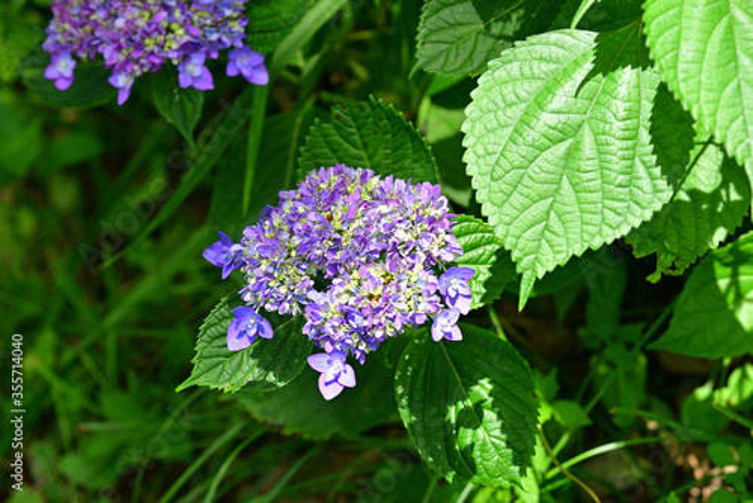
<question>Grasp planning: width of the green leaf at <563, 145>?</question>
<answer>About 9.5 cm</answer>
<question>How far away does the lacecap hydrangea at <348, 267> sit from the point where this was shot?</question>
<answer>About 46.6 cm</answer>
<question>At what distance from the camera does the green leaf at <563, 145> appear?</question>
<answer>About 48.0 cm</answer>
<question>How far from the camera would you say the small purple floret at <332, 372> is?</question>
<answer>About 46.0 cm</answer>
